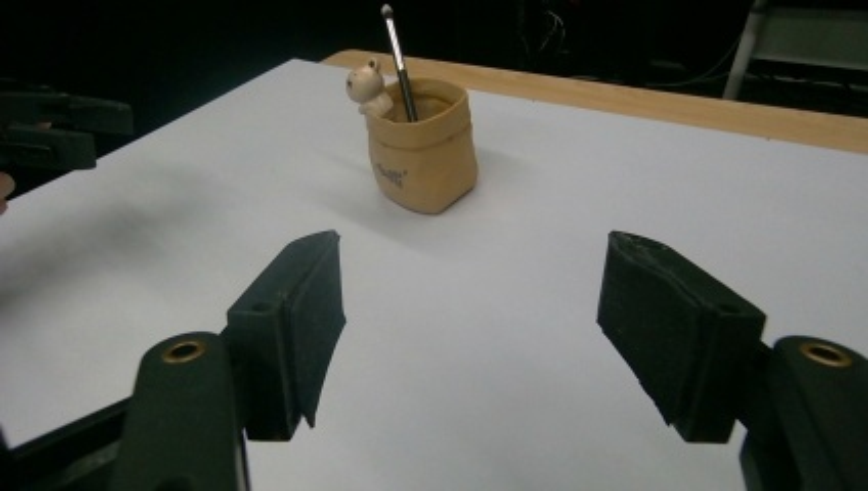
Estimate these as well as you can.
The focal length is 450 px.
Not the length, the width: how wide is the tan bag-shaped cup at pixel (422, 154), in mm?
75 millimeters

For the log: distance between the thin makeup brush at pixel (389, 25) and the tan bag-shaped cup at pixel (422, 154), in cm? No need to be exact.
10 centimeters

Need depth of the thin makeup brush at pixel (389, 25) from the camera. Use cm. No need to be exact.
32 centimeters

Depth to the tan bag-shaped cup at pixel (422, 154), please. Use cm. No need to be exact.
30 centimeters

